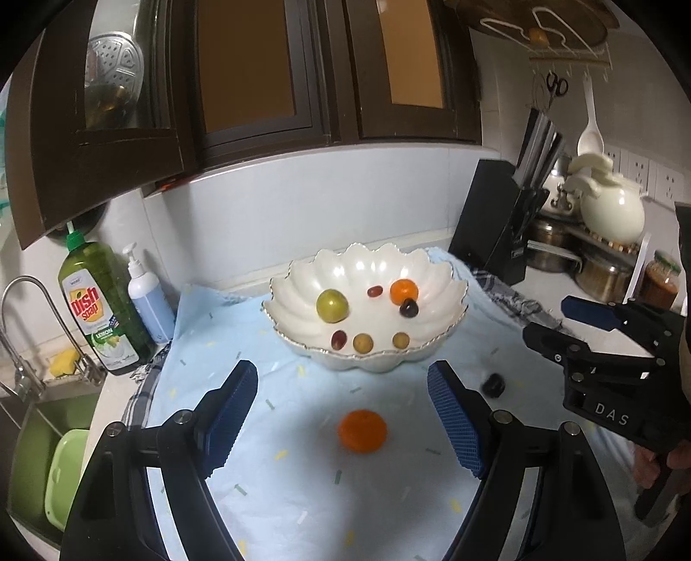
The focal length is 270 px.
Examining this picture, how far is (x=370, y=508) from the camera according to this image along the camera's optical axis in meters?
0.174

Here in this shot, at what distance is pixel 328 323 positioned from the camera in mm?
394

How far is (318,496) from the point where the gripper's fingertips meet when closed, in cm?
16.0

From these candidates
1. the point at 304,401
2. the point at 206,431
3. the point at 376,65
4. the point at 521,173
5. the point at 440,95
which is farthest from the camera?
the point at 440,95

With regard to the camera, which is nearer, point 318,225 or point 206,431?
point 206,431

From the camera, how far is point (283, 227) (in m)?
0.444

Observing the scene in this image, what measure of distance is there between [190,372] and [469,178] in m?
0.666

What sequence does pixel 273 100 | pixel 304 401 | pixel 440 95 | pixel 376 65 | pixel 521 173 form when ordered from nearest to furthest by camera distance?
pixel 304 401 < pixel 521 173 < pixel 376 65 < pixel 273 100 < pixel 440 95

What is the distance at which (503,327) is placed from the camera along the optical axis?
1.118 feet

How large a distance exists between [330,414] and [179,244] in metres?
0.362

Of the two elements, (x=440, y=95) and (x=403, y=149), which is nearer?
(x=403, y=149)

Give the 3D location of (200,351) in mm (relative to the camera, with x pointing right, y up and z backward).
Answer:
(-225, -92, -373)

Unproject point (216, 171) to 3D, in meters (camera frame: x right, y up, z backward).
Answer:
(-0.208, 0.201, -0.370)

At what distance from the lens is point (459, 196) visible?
1.756 ft

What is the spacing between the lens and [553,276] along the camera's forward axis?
0.456 meters

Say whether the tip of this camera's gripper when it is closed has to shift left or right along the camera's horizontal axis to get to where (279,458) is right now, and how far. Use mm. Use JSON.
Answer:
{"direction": "left", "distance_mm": 63}

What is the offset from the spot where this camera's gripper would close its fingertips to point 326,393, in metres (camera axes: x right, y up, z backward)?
(-0.018, -0.081, -0.162)

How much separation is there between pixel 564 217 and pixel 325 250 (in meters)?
0.506

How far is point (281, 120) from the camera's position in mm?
469

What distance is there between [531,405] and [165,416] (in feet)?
1.459

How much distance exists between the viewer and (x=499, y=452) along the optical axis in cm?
5.5

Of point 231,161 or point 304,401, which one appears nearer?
point 304,401

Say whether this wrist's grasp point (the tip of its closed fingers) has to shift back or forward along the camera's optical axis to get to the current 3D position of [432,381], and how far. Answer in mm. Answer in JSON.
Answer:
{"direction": "back", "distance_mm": 23}

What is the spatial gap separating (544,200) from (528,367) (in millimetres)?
289

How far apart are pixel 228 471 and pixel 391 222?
492 mm

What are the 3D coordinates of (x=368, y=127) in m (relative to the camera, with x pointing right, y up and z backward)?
(0.052, 0.335, -0.457)

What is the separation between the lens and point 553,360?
12.0cm
